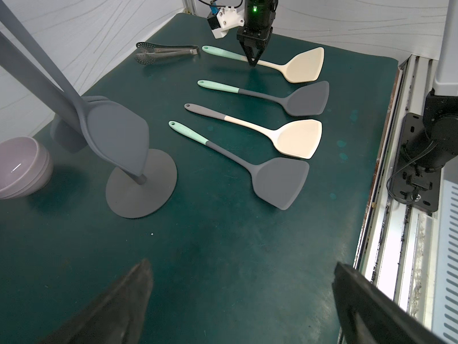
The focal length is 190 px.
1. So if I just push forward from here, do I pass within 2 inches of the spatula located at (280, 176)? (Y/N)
N
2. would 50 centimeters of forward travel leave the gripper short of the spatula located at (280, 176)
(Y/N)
N
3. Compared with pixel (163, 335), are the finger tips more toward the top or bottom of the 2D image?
top
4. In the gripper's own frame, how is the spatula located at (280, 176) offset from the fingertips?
right by 2.7 inches / down by 3.2 inches / forward by 9.3 inches
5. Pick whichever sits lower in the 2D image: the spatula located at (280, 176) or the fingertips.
the fingertips
